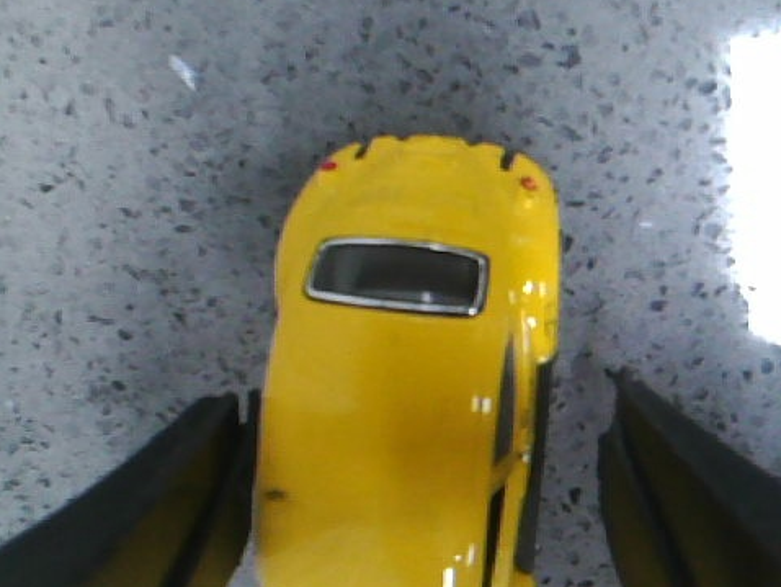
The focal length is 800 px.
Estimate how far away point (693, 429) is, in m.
0.099
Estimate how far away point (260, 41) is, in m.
0.147
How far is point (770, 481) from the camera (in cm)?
8.6
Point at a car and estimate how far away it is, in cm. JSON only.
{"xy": [414, 344], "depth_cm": 10.5}
